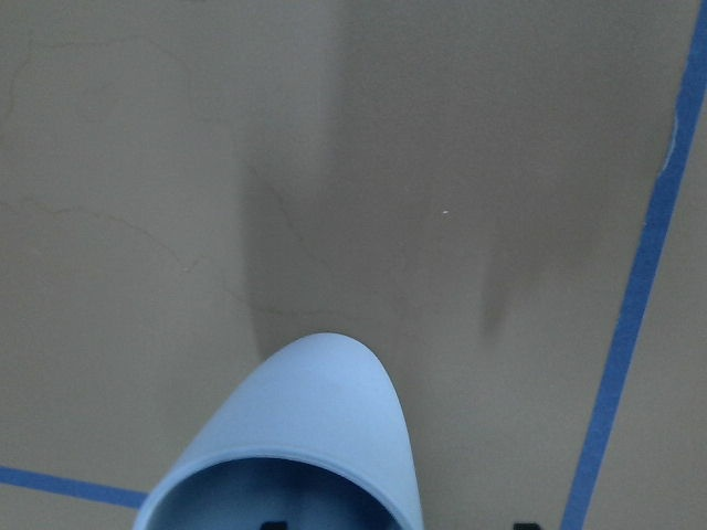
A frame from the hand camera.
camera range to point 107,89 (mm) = 216
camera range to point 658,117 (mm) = 202
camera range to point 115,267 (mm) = 233
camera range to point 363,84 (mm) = 207
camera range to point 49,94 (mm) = 218
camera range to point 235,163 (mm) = 219
